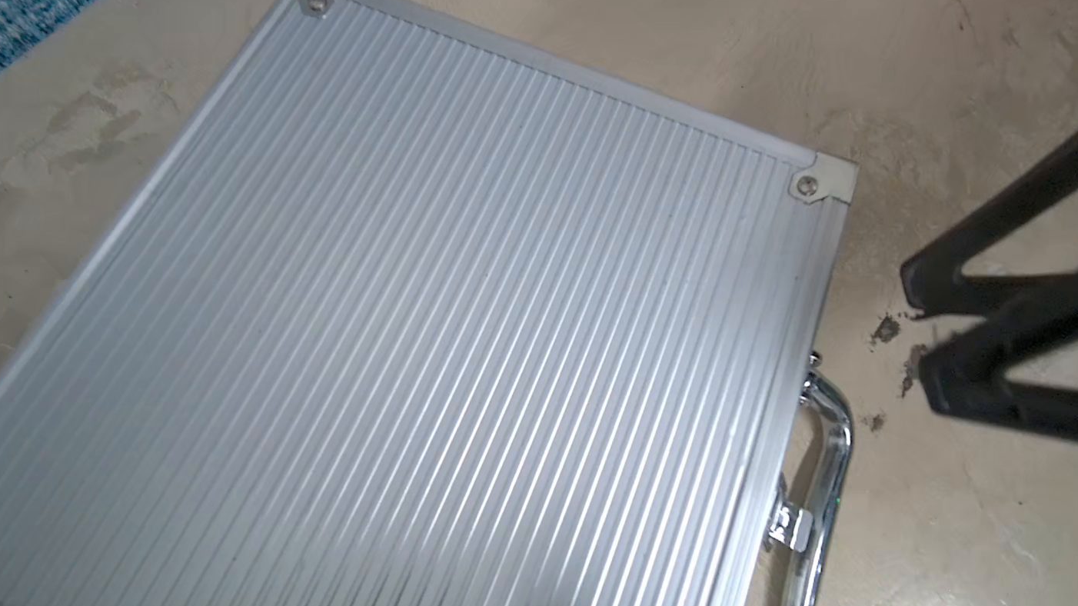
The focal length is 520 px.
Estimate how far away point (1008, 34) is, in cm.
26.1
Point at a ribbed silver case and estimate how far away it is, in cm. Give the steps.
Pixel: (392, 407)
Opposite edges: (58, 299), (755, 557)
Size in the image = sqrt((755 - 58)^2 + (557 - 299)^2) = 743 px
Real size: about 19.5 cm
Depth = focal length * real size / size in the image = 520 * 19.5 / 743 = 13.6 cm
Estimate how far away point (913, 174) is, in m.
0.236
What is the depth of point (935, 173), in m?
0.236
